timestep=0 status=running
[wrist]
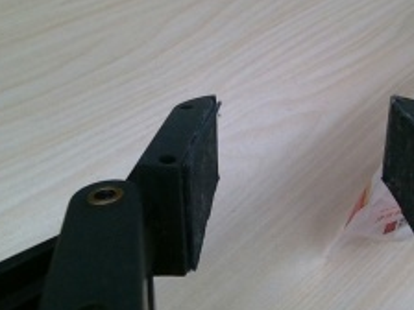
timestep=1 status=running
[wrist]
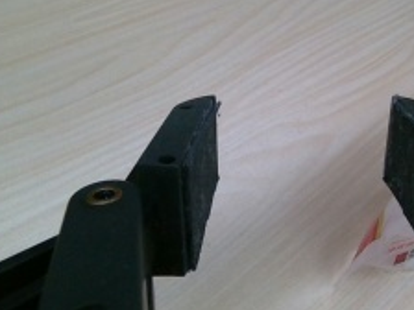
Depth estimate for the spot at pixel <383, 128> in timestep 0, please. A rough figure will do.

0.27 m.

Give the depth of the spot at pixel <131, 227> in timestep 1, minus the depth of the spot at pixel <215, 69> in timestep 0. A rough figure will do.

-0.22 m.

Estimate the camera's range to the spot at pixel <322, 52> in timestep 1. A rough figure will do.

0.31 m.

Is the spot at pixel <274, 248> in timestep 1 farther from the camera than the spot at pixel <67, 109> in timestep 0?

No.

